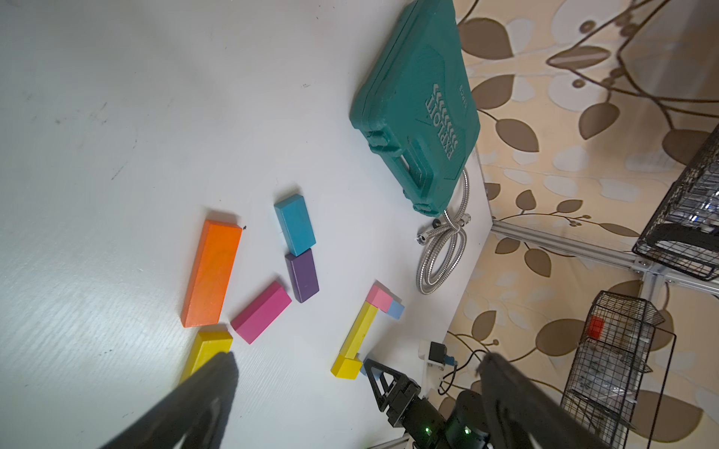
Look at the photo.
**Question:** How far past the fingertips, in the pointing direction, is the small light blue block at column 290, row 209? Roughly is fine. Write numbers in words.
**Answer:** Eighteen centimetres

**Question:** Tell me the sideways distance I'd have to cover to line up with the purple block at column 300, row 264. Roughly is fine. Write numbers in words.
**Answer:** Left by seven centimetres

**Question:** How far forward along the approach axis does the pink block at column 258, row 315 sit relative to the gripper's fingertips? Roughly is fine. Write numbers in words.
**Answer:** Fourteen centimetres

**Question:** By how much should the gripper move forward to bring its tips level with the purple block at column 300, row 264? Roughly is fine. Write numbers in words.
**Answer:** Eighteen centimetres

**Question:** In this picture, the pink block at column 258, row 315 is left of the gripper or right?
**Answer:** Left

